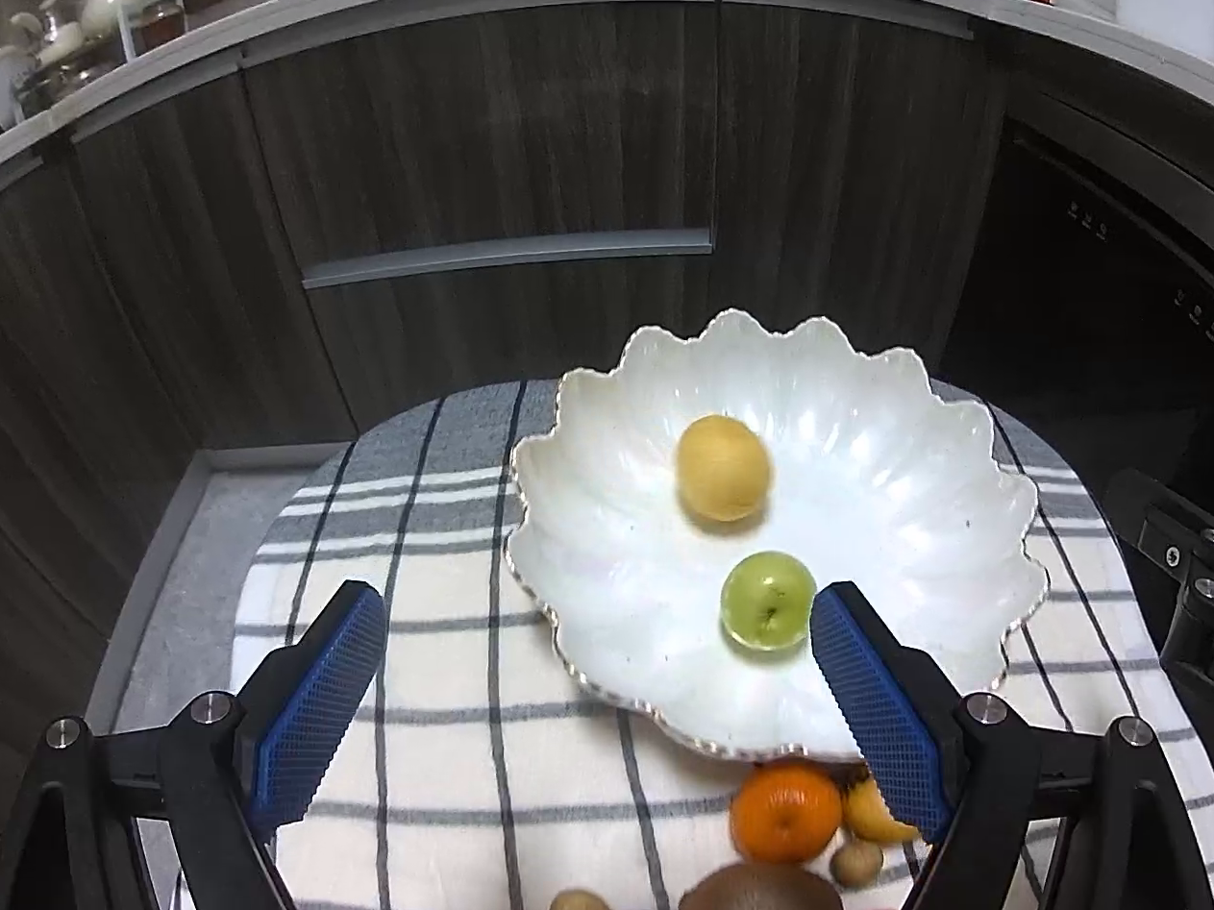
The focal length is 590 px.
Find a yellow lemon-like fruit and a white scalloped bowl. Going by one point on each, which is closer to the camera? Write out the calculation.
Yellow lemon-like fruit: at (719, 461), depth ≈ 30.6 cm
White scalloped bowl: at (890, 496), depth ≈ 33.8 cm
Comparison: 30.6 < 33.8
Closer: yellow lemon-like fruit
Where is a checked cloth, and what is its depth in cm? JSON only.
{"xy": [479, 786], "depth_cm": 23.8}
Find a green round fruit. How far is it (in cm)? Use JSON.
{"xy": [767, 596], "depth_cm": 25.3}
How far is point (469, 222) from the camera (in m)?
0.732
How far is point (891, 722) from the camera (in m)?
0.074
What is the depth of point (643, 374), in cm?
37.0
